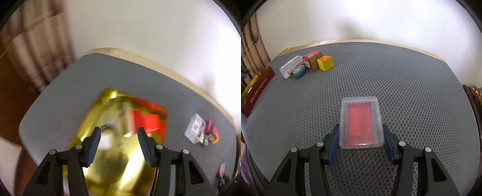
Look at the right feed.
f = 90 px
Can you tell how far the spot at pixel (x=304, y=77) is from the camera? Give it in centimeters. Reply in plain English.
Somewhere near 21.7 centimeters.
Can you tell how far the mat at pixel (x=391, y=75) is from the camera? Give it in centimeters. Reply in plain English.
Somewhere near 20.3 centimeters.
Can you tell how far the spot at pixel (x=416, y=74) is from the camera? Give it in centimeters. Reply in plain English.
Somewhere near 20.9 centimeters.
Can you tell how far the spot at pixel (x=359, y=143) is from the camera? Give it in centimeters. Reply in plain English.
Somewhere near 9.8 centimeters.
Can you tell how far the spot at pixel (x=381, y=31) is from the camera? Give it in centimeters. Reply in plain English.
Somewhere near 33.4 centimeters.
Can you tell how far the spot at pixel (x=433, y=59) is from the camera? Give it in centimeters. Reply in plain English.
Somewhere near 27.9 centimeters.
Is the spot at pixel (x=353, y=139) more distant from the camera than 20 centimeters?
no
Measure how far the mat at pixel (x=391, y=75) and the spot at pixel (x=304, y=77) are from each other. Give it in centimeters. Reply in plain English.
Around 22.9 centimeters, point to point.
